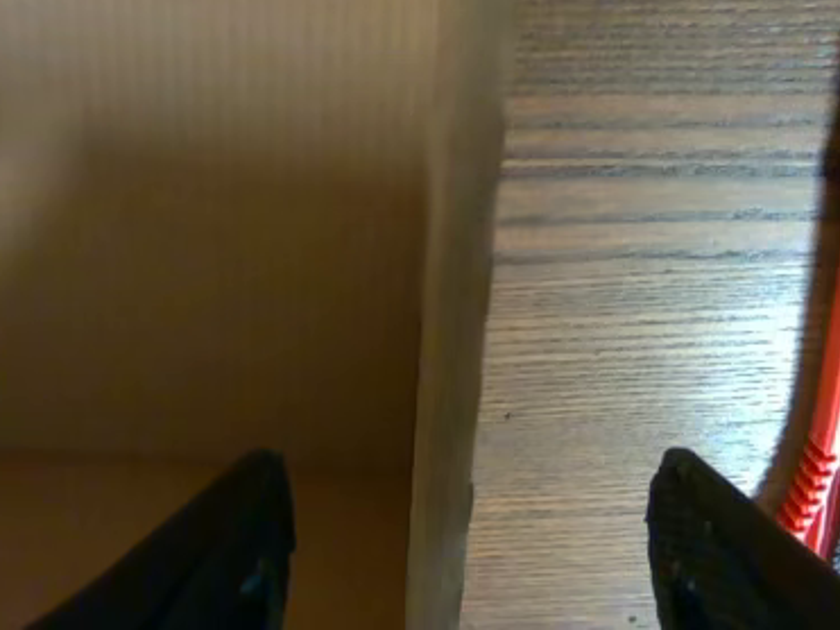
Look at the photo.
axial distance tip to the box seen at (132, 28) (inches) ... 3.0
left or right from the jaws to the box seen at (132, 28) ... left
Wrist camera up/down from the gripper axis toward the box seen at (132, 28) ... up
